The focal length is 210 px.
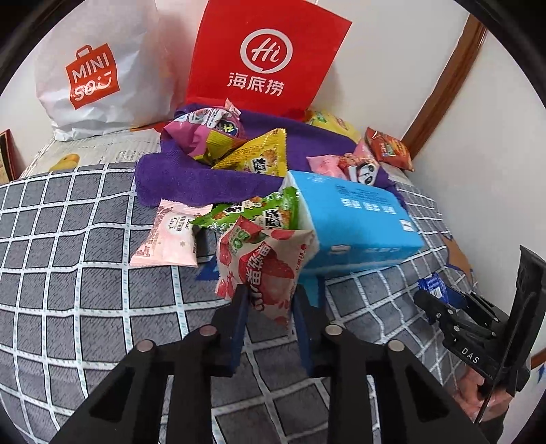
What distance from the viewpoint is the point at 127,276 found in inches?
5.30

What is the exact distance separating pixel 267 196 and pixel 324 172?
147 millimetres

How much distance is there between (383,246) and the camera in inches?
6.51

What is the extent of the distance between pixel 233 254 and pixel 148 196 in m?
0.12

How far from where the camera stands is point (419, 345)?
0.529 feet

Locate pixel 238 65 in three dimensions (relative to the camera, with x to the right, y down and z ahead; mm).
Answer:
(-49, -276, 249)

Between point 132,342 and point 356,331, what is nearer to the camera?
point 132,342

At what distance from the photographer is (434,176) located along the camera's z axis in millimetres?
515

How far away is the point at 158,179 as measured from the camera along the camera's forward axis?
16.7cm

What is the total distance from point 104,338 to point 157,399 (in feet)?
0.30

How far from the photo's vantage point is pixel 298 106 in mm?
330

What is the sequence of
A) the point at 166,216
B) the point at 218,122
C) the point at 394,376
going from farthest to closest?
the point at 218,122, the point at 166,216, the point at 394,376

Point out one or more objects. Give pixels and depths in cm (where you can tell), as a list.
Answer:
- green packet [259, 212]: 15.6 cm
- pink packet [171, 236]: 14.7 cm
- blue tissue pack [355, 222]: 16.3 cm
- checked bedspread [85, 290]
- red-and-white strawberry snack packet [263, 263]: 10.7 cm

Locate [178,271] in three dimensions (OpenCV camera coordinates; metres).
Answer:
(-0.071, 0.027, 0.153)

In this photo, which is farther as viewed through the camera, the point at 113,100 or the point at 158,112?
the point at 158,112

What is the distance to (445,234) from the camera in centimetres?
37.2

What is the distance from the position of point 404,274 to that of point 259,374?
22.0 centimetres

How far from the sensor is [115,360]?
93 mm
